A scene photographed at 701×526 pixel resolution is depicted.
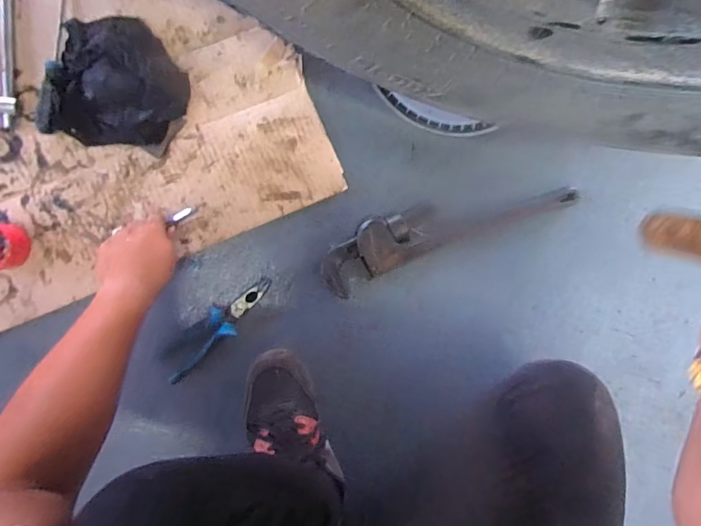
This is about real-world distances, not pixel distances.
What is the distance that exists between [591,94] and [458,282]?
1.348 feet

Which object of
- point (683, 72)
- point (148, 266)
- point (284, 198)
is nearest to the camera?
point (683, 72)

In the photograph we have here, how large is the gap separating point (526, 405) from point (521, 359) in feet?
0.508

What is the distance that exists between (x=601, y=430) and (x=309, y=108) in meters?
0.594

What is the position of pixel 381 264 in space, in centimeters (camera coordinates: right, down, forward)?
(4.7, 0.3, 66.6)

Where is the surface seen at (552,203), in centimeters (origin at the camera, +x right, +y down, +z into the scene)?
(33.4, -9.9, 73.0)

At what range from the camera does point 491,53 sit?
329 mm

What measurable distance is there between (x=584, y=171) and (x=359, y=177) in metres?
0.370

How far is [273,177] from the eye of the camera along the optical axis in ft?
2.169

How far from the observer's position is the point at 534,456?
55.2 cm

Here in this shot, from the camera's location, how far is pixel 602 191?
2.365 feet

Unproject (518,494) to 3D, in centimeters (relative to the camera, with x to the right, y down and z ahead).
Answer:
(20.6, 28.4, 54.8)

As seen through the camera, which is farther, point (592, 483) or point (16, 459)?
point (592, 483)

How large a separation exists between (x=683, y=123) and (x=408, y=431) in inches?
21.24

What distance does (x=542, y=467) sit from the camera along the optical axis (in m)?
0.541

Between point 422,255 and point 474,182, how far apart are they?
0.482ft

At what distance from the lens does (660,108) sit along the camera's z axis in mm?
331

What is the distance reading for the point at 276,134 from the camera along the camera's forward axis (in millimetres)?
655

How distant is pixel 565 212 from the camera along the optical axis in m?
0.730

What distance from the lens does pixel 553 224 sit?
2.395 ft

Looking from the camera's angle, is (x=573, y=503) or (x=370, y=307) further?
(x=370, y=307)

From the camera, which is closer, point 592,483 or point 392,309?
point 592,483

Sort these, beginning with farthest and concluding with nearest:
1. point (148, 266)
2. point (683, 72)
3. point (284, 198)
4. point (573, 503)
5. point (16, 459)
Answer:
point (284, 198) → point (148, 266) → point (573, 503) → point (16, 459) → point (683, 72)
